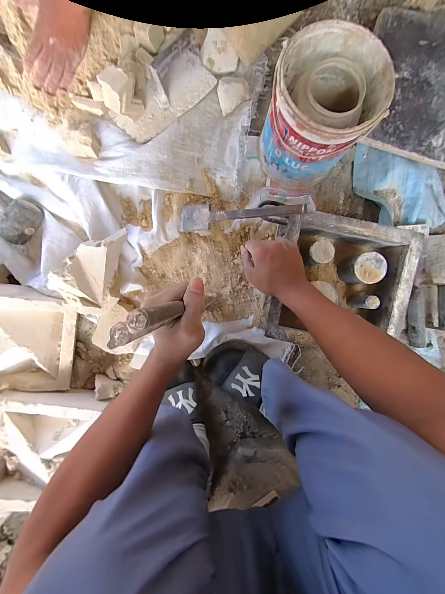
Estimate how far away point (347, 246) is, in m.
0.439
